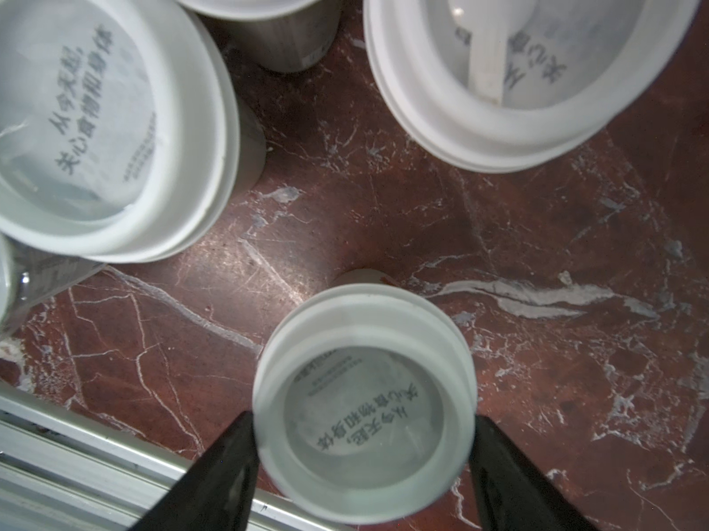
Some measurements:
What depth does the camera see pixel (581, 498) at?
0.189 meters
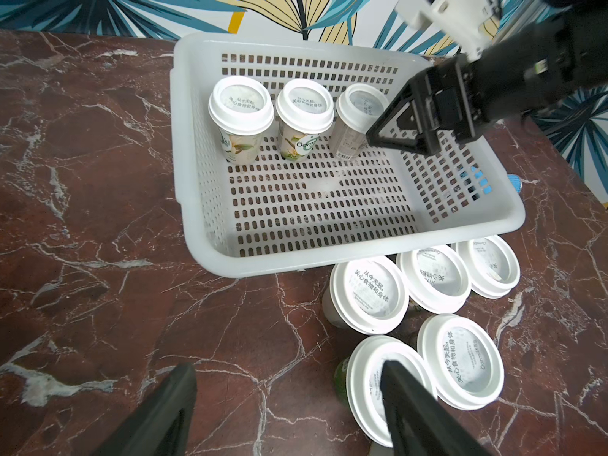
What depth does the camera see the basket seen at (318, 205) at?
0.344 meters
